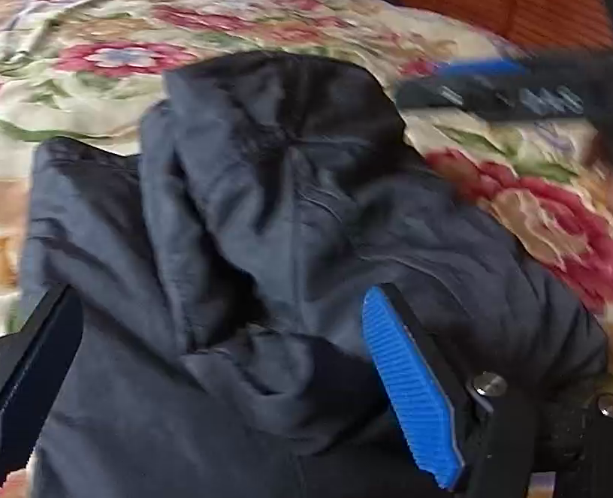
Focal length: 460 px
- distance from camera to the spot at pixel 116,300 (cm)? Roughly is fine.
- Approx. 20 centimeters
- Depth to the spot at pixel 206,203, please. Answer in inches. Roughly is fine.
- Approx. 9 inches
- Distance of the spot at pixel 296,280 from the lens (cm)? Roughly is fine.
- Approx. 19 centimeters
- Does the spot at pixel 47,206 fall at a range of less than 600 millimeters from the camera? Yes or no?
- Yes
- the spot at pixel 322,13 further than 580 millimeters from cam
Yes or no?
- Yes
